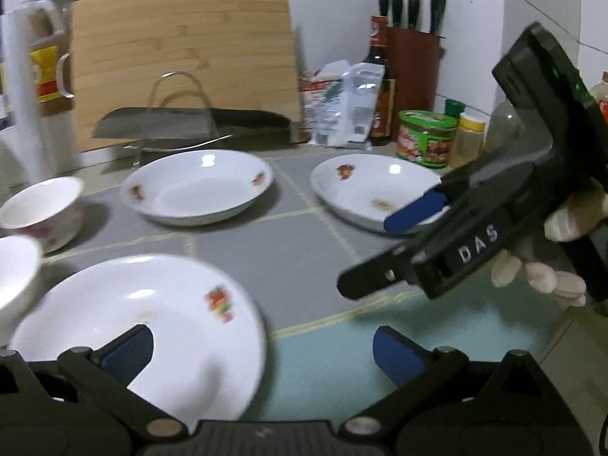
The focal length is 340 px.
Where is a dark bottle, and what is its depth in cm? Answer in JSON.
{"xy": [376, 52], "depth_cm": 49.2}
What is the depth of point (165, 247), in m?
0.34
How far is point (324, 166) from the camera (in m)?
0.42
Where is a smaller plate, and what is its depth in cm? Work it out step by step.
Pixel: (198, 188)
Edges: (122, 198), (272, 177)
Span in the image = √((272 - 122)² + (198 - 177)²) = 151 px
Physical span ≈ 17.5 cm
Distance from the camera = focal length × physical span / span in the image = 340 × 17.5 / 151 = 39.4 cm
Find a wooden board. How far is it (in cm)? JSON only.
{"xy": [228, 34], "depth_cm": 44.9}
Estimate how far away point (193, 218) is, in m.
0.33
